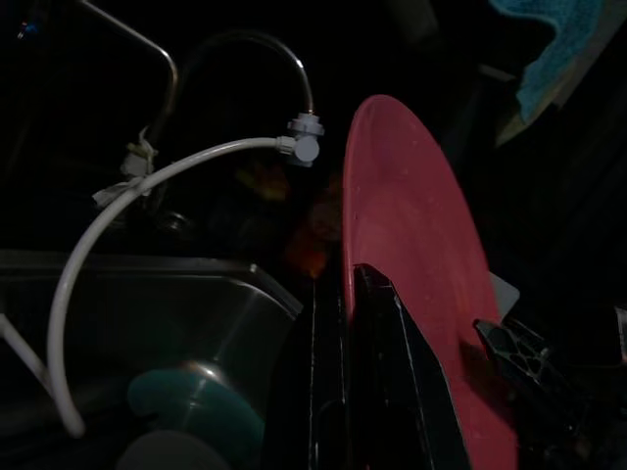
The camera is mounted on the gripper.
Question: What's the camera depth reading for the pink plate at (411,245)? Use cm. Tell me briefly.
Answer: Maybe 20.0 cm.

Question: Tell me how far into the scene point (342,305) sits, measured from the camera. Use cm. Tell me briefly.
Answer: It's 8.4 cm away.

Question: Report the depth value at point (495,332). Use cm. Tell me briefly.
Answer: 21.1 cm.

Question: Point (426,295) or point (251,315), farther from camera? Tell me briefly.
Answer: Point (251,315), it's more distant.

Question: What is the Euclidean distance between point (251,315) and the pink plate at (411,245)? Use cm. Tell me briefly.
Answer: I get 48.2 cm.

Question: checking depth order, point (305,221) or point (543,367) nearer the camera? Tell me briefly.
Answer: That's point (543,367).

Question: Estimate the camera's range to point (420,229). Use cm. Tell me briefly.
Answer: Estimated at 20.9 cm.

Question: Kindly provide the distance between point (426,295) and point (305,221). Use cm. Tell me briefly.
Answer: It's about 53.7 cm.

